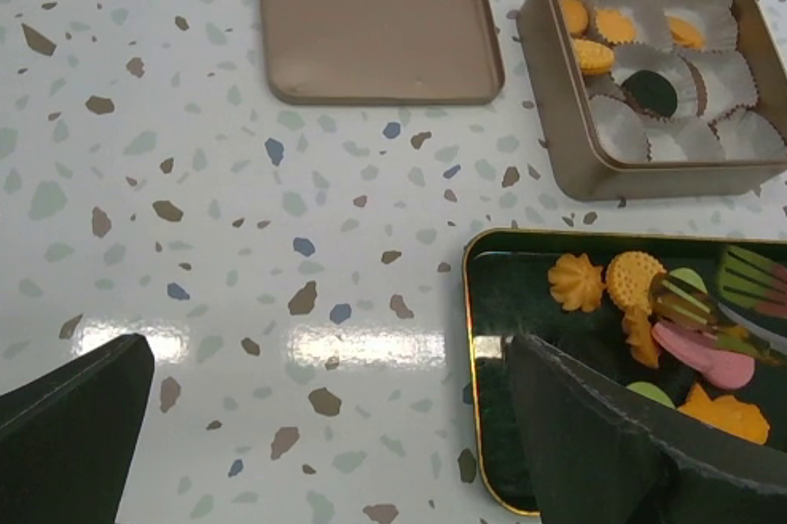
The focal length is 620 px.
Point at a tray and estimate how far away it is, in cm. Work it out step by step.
Position in the image: (375, 8)
Edge pixels: (260, 4), (488, 4)
Apparent size = 488 − 260 = 228 px
Physical size ≈ 18.8 cm
Depth = focal length × physical size / apparent size = 620 × 18.8 / 228 = 51.1 cm
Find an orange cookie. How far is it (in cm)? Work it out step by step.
Position in the image: (633, 269)
Edge pixels: (606, 272), (649, 286)
Apparent size = √((649 − 606)² + (286 − 272)²) = 45 px
Physical size ≈ 3.2 cm
Depth = focal length × physical size / apparent size = 620 × 3.2 / 45 = 44.1 cm
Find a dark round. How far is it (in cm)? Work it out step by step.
Position in the image: (650, 91)
Edge pixels: (633, 73), (673, 113)
Apparent size = √((673 − 633)² + (113 − 73)²) = 57 px
Physical size ≈ 4.5 cm
Depth = focal length × physical size / apparent size = 620 × 4.5 / 57 = 48.9 cm
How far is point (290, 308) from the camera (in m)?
0.400
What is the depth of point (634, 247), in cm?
45.1
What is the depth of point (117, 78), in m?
0.432
